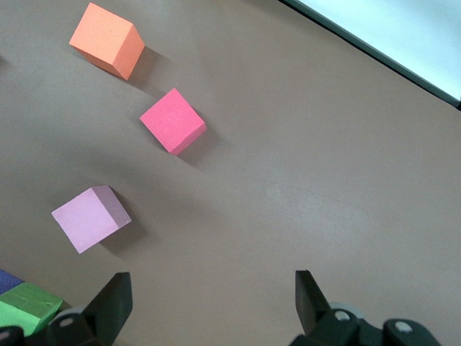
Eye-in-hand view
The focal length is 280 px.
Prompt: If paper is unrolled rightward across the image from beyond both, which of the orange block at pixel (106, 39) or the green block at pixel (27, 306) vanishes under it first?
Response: the green block

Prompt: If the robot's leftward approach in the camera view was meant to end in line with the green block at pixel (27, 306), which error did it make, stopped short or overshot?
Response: stopped short

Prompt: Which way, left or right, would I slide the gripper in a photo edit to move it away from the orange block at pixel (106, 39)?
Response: right

